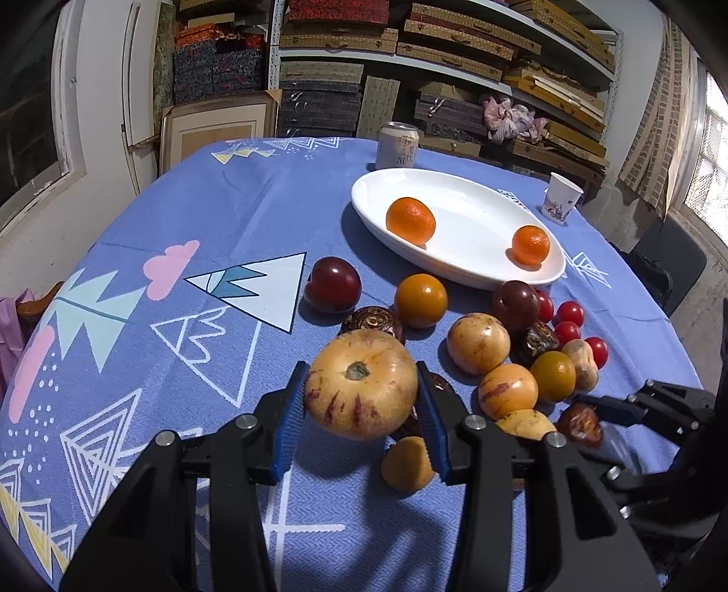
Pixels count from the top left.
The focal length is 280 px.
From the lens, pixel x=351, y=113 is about 114 cm away.
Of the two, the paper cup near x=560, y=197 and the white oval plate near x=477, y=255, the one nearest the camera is the white oval plate.
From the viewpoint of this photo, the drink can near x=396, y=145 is 39 cm away.
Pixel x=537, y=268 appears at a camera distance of 27 cm.
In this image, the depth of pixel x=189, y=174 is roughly 38 cm.
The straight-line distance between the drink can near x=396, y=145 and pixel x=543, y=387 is 39 cm.
